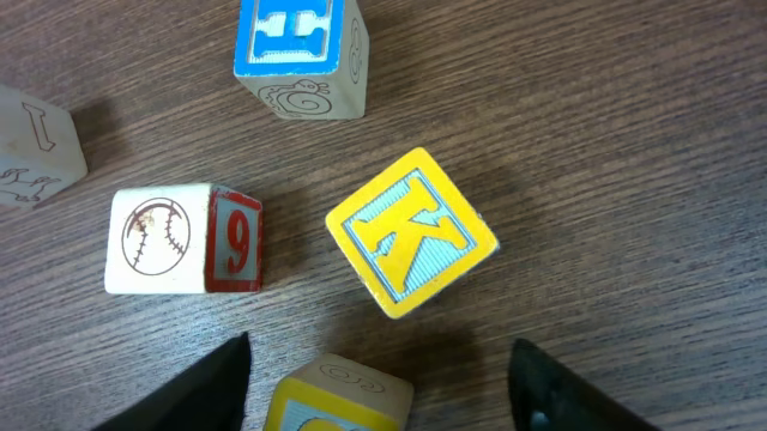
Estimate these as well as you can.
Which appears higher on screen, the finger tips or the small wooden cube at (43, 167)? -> The small wooden cube at (43, 167) is higher in the shot.
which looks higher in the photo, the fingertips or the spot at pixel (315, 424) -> The fingertips are higher in the photo.
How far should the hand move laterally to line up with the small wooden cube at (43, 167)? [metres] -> Estimate: 0.115 metres to the left.
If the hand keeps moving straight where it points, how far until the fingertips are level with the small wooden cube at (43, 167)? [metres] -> That'd be 0.053 metres.
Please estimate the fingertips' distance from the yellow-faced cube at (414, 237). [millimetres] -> 31 millimetres from the fingertips.
